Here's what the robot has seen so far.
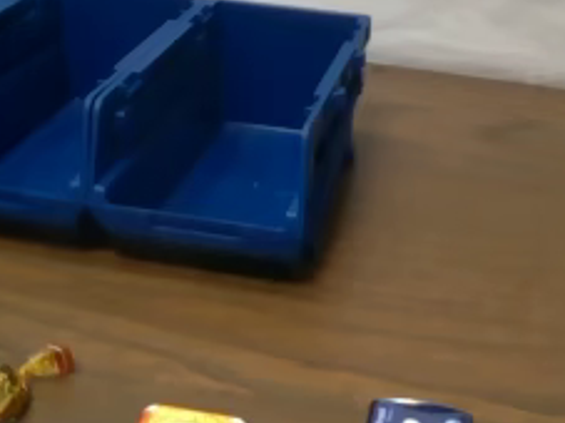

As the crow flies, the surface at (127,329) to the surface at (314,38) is 8 in.
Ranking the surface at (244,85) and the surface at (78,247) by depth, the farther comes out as the surface at (244,85).
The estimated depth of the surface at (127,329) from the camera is 15 in.
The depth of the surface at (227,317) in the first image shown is 15 in.
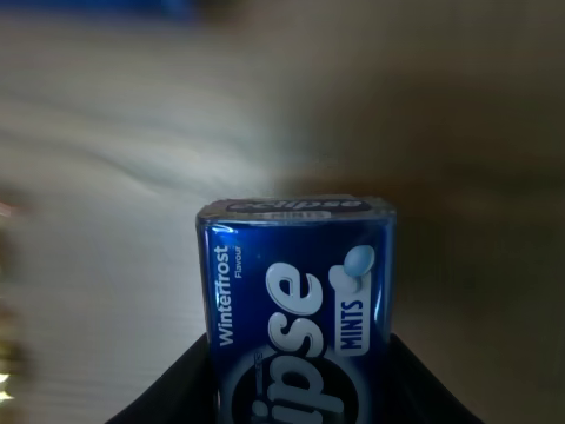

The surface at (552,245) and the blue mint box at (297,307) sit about 5 in from each other.
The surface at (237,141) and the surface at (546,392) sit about 7 in from each other.
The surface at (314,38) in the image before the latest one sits 19 in from the camera.
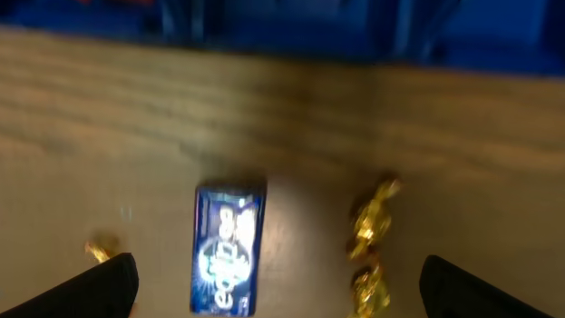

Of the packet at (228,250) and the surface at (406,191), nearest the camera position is the packet at (228,250).
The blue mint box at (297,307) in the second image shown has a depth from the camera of 3 in.
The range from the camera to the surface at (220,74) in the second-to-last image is 6 in.
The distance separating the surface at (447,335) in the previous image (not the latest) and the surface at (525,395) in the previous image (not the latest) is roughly 2 in.
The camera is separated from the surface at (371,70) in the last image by 7 in.
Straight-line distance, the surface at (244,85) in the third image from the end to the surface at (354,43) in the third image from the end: 4 in.
